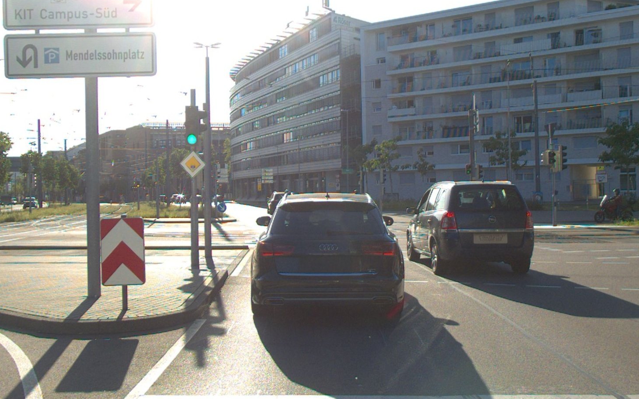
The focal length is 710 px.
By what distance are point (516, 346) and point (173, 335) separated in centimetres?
353

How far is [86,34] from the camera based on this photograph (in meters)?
9.41

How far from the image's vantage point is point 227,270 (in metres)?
12.5

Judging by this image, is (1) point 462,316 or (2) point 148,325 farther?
(1) point 462,316

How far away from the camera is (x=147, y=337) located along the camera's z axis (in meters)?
7.50

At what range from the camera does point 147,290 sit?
33.5 ft

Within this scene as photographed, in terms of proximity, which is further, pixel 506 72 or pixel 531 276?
pixel 506 72

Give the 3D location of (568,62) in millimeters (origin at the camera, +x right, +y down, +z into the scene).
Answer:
(26641, -13902, 74871)

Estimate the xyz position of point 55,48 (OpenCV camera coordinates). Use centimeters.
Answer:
(-348, -190, 939)

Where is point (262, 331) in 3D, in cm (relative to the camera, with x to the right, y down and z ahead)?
(-62, 136, 773)

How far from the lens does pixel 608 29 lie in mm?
72669

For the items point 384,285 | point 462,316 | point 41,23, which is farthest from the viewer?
point 41,23

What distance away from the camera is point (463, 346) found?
690cm

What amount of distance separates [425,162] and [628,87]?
21.7 m

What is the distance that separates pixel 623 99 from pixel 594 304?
67.6 meters

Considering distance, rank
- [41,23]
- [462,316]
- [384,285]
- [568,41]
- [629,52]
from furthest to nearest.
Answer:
[568,41] → [629,52] → [41,23] → [462,316] → [384,285]

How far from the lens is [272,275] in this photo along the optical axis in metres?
7.56

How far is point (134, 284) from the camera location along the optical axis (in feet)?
27.6

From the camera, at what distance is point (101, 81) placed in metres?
9.78

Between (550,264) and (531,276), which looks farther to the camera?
(550,264)

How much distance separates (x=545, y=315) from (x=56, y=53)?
6998 millimetres

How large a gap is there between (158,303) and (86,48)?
11.0ft

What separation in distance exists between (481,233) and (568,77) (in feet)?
221
